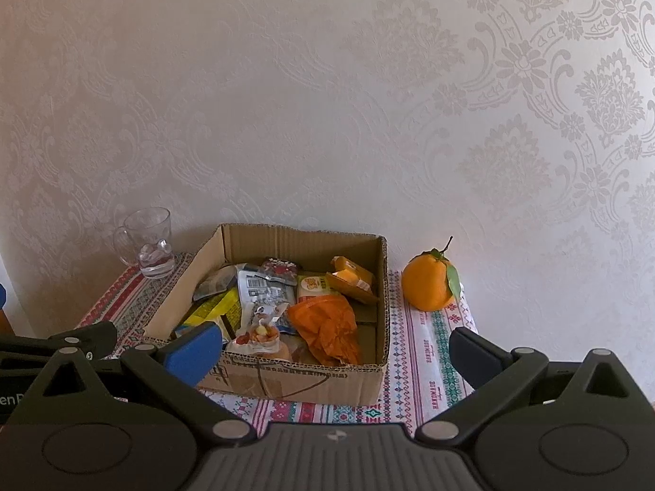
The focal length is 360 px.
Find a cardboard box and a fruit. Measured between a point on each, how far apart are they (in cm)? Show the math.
Cardboard box: pixel (349, 385), depth ≈ 31.9 cm
Fruit: pixel (429, 278), depth ≈ 47.0 cm
Gap across the image ≈ 14.4 cm
Depth gap = 47.0 − 31.9 = 15.1 cm
Distance = √(gap across the image² + depth gap²) = √(14.4² + 15.1²) = 20.9 cm
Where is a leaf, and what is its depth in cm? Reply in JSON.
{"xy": [452, 276], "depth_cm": 47.0}
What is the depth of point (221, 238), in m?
0.53
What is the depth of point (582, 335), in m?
0.62
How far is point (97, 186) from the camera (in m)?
0.54
